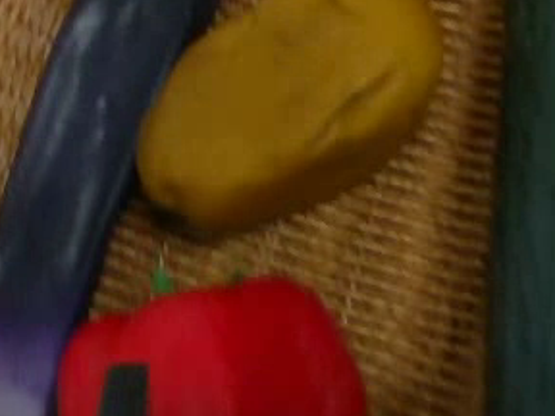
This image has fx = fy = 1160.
How far away from the viewer does the red pepper at (220, 395) sit (centimetres)?
=> 30.0 cm.
Tell me how far into the scene the brown potato at (290, 95) sits, measured from the camera. I need it in centimetres.
=> 31.0 cm.
is the camera less than 20 cm away from point (403, 284)
Yes or no?
=> No.
I want to know how far the purple eggplant at (89, 168) is from the camera. I need it in centimetres.
=> 35.3 cm.
Between the red pepper at (220, 395) and point (182, 282), what's the distance (centimetres)?
=> 7.2 cm.
which one closer to camera, point (4, 151) or point (162, 343)?
=> Point (162, 343).
What's farther from the viewpoint: point (182, 282) or point (343, 24)?
=> Point (182, 282).
Quick one: depth of point (137, 78) (centimetres)?
=> 35.5 cm.
